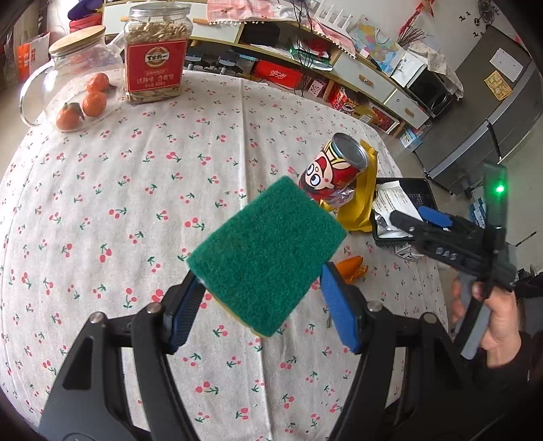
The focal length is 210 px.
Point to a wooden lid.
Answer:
(77,40)

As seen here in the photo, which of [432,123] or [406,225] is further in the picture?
[432,123]

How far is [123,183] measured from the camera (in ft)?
0.592

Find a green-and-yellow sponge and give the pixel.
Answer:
(266,255)

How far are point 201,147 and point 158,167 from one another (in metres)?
0.058

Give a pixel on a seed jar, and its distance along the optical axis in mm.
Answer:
(154,54), 181 mm

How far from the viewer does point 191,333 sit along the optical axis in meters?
0.144

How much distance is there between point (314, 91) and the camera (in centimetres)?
115.2

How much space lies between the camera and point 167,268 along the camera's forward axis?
163mm

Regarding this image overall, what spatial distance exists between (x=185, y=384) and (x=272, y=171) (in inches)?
9.92

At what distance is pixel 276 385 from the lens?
0.141 metres

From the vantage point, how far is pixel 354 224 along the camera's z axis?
25.0 cm

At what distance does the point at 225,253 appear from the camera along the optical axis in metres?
0.099

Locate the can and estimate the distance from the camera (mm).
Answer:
(335, 166), 204 mm

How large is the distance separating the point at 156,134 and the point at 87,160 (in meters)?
0.094

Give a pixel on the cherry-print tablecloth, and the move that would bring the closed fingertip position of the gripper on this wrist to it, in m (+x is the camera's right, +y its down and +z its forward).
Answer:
[135,203], offset (-0.124, -0.045, 0.047)

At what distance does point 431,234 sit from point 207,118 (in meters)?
0.303

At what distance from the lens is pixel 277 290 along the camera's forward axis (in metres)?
0.096

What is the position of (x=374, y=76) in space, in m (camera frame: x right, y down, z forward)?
(0.685, -0.842, 0.939)

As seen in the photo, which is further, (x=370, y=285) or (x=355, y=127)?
(x=355, y=127)

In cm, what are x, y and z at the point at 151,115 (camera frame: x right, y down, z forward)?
(-15.0, -13.2, 23.2)

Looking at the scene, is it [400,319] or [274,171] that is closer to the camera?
[400,319]
